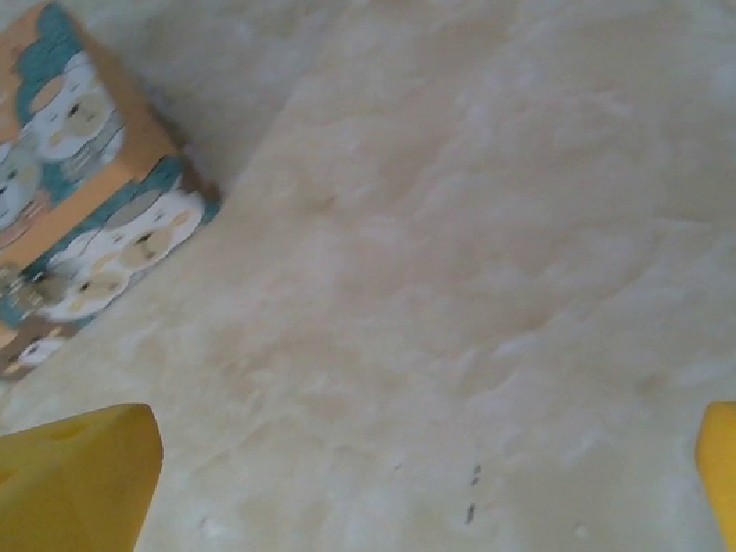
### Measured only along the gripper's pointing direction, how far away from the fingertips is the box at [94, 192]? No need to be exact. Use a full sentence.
The gripper's remaining advance to be level with the box at [94, 192] is 6 in.

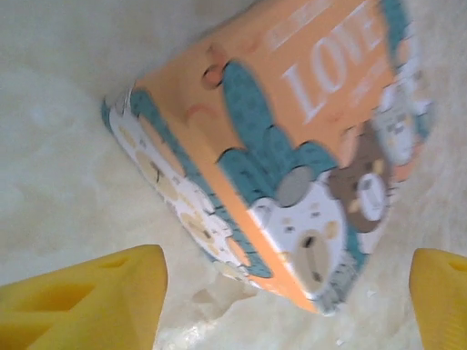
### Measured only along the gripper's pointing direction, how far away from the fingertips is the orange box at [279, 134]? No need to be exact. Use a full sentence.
The gripper's remaining advance to be level with the orange box at [279, 134] is 2 in.

